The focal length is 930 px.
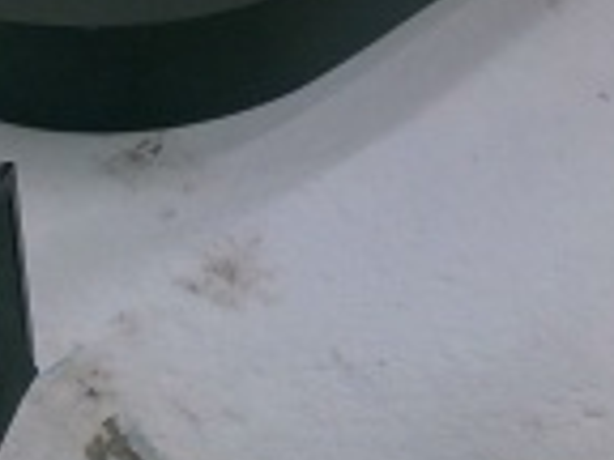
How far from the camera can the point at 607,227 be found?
0.645ft

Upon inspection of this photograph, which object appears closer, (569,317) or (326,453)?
(326,453)

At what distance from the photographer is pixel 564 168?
20.7cm

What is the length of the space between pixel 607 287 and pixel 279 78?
8.5 cm

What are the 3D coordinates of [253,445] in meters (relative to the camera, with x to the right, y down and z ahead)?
(-0.009, 0.037, 0.159)

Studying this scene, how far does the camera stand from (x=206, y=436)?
0.522 feet

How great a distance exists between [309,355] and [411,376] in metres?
0.019

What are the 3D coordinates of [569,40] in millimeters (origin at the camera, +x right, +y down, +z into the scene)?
(67, -49, 238)

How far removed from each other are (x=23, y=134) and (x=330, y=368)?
3.52 inches

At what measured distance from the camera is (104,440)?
157mm

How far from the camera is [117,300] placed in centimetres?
17.7

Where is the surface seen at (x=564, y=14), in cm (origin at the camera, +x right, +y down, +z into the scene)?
(6.8, -5.7, 24.5)

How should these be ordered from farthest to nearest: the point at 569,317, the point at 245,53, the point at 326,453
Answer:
the point at 245,53, the point at 569,317, the point at 326,453

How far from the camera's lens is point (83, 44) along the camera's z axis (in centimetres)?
18.6

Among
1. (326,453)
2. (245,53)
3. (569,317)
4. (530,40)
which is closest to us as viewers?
(326,453)

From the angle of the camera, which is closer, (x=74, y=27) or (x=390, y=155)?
(x=74, y=27)

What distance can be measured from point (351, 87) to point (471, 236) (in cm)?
5.1

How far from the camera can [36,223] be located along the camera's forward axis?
188mm

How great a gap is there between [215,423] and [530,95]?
0.375 ft

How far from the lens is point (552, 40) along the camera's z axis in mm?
238

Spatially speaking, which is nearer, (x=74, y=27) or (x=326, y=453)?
(x=326, y=453)

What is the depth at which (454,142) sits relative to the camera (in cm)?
21.1

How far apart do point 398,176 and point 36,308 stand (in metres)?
0.081
